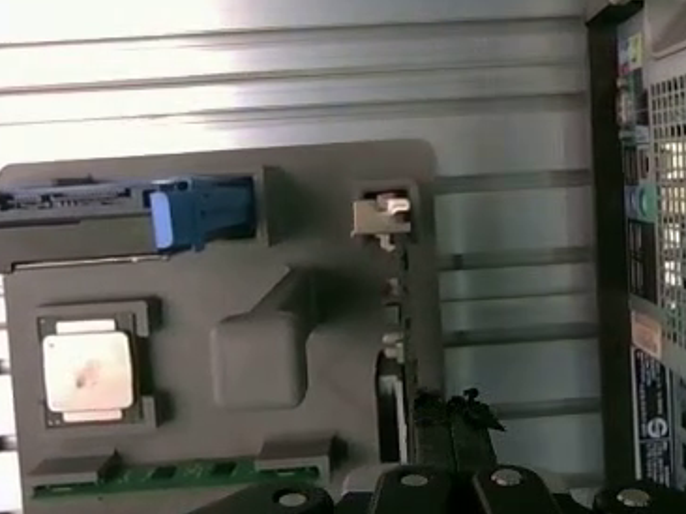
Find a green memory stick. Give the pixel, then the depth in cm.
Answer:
[150, 475], 37.9 cm

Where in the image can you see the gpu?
(402, 383)

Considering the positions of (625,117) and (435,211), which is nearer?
(625,117)

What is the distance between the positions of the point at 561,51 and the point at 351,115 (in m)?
0.113

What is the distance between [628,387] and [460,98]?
169 mm

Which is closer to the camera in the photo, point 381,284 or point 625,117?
point 625,117

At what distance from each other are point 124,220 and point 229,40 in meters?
0.178

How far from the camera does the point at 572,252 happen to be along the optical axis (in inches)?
14.80

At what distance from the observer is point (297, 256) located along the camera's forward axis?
379mm

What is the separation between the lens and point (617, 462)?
1.221ft

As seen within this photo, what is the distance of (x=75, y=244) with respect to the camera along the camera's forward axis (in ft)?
0.758

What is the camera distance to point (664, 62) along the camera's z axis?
0.291 metres

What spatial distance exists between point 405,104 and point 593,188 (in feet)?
0.340

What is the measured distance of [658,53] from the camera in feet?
0.976

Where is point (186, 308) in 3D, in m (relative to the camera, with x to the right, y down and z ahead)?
(-0.078, 0.025, 0.385)

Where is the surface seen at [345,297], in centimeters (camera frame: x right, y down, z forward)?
(0.2, 2.0, 38.0)

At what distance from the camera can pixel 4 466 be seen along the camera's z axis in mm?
405

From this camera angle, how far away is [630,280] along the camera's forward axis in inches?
13.99

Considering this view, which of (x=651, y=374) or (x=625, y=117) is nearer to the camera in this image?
(x=625, y=117)
